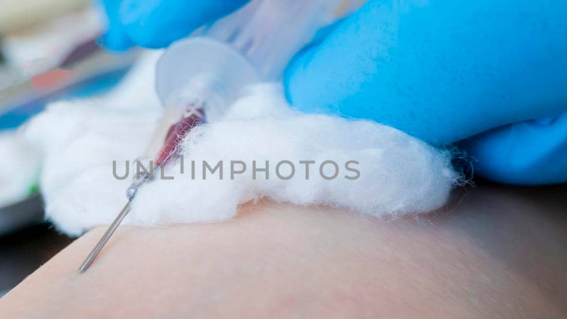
Query: Can you tell if point <421, 162> is more than 20 cm away from the camera? (yes/no)
Result: No.
Query: is the syringe @ <247, 47> nearer to camera compared to the needle @ <146, 177>
(yes/no)
Result: No.
Query: The syringe @ <247, 47> is how far from the metal needle tip @ <107, 235>? Tell me briefly.
Result: The 3D distance between the metal needle tip @ <107, 235> and the syringe @ <247, 47> comes to 6.8 cm.
Query: depth from camera for the metal needle tip @ <107, 235>
Tell me briefly.
Result: The metal needle tip @ <107, 235> has a depth from the camera of 12.7 cm.
Query: Estimate depth: the cotton fiber @ <228, 163>. Tell me briefly.
Result: Along the camera's viewing axis, the cotton fiber @ <228, 163> is 12.6 cm out.
Query: Say how far the cotton fiber @ <228, 163> is from point <531, 6>. Tell me briefly.
Result: Taking depth into account, the cotton fiber @ <228, 163> and point <531, 6> are 6.1 cm apart.
Query: Say the depth of point <385, 73>. Tell me briefly.
Result: Along the camera's viewing axis, point <385, 73> is 12.8 cm out.
